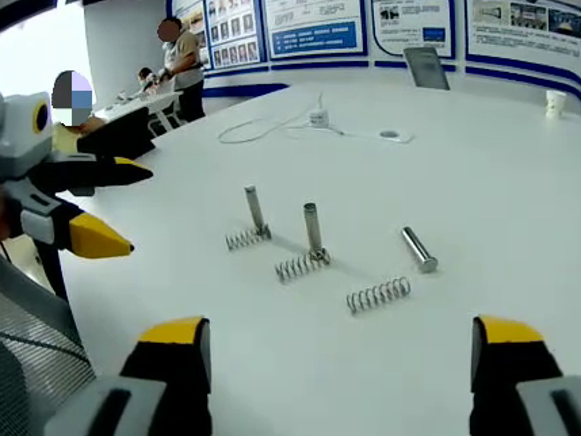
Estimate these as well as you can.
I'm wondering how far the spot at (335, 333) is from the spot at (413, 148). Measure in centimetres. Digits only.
38.4
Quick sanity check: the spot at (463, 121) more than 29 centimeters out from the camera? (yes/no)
yes
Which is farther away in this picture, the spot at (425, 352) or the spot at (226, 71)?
spot at (226, 71)
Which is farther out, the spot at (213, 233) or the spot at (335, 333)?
spot at (213, 233)
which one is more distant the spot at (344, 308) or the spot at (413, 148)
spot at (413, 148)
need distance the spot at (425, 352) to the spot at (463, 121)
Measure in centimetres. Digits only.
59.9
